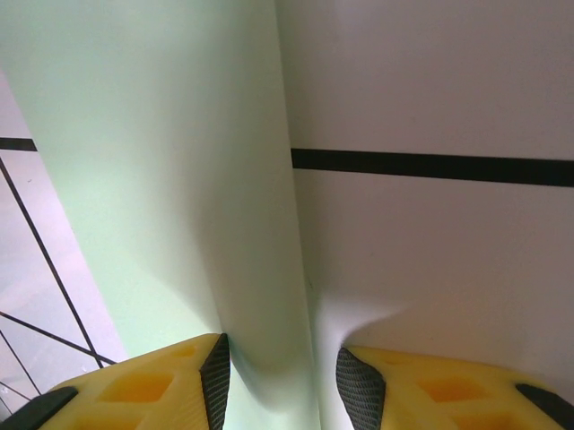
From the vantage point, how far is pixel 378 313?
0.225ft

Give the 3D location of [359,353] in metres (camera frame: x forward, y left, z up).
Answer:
(0.076, -0.016, -0.029)

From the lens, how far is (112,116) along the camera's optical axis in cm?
7.4

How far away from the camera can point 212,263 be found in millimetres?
82

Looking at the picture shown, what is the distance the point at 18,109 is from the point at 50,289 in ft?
0.26

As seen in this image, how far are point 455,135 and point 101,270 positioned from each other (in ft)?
0.35

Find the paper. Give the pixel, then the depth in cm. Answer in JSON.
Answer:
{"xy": [152, 179], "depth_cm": 7.7}

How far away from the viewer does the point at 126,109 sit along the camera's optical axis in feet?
0.23

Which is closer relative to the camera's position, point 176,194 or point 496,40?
point 496,40

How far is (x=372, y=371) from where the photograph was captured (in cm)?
7.0

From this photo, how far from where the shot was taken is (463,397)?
6.3 cm

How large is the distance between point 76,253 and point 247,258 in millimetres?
70

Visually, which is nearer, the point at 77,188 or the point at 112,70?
the point at 112,70

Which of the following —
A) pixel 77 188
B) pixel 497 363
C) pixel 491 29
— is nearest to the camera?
pixel 491 29

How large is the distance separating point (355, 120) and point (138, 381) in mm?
64

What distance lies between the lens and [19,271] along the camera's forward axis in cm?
15.0

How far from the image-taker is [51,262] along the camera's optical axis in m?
0.13

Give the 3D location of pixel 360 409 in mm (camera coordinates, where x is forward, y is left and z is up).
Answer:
(77, -16, -42)
